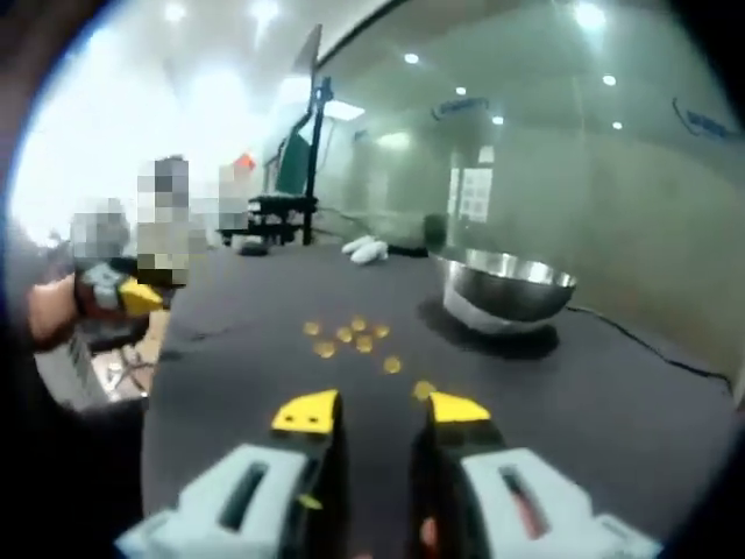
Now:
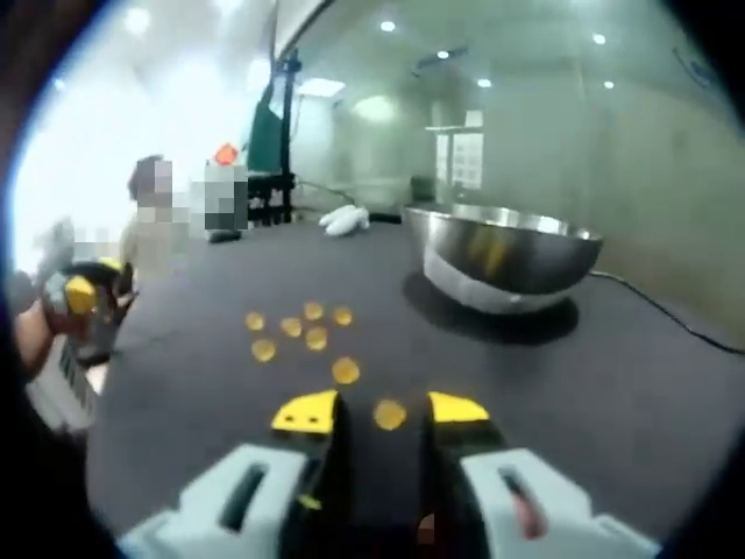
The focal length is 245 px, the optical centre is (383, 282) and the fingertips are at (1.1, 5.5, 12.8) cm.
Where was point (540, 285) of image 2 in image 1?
[526, 315]
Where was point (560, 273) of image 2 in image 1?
[541, 307]
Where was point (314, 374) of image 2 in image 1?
[361, 371]
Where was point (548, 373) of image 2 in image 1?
[538, 384]
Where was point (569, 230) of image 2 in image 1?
[554, 275]
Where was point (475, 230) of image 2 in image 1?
[482, 276]
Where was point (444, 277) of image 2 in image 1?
[457, 307]
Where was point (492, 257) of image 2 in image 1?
[492, 295]
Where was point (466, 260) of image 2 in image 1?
[474, 296]
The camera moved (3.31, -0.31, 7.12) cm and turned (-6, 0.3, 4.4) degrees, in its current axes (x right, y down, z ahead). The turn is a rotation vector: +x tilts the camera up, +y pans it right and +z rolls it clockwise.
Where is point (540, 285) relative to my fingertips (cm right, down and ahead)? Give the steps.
Match in image 1: (526, 315)
Lens distortion: too large to triangulate
Estimated depth ≈ 14.2 cm
Right of the camera ≈ 10.7 cm
Down from the camera ≈ 0.2 cm
From the fingertips = (right, down, depth) − fingertips = (10.7, 0.2, 14.2) − (1.1, 5.5, 12.8) = (9.6, -5.3, 1.4) cm
Would the fingertips close on that exact spot? no
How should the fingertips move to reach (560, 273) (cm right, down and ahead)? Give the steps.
Match in image 1: (541, 307)
Lens distortion: large, but it has little effect on this depth
With the camera's turn undone = (541, 307) rotated by (6, -0.3, -4.4) degrees = (539, 269)
Parallax in x = 539 − 560 = -21 px
Pixels from centre = 539 − 383 = 156 px
Depth = (focal length × move right − pixels from centre × move ahead) ÷ parallax = (245 × 3.31 − 156 × 7.12) ÷ (-21) = (810.95 − 1110.72) ÷ (-21) = -299.77 ÷ (-21) = 14.3 cm
Right of the camera ≈ 12.8 cm
Down from the camera ≈ -0.7 cm
From the fingertips = (right, down, depth) − fingertips = (12.8, -0.7, 14.3) − (1.1, 5.5, 12.8) = (11.7, -6.2, 1.5) cm
Would the fingertips close on that exact spot? no
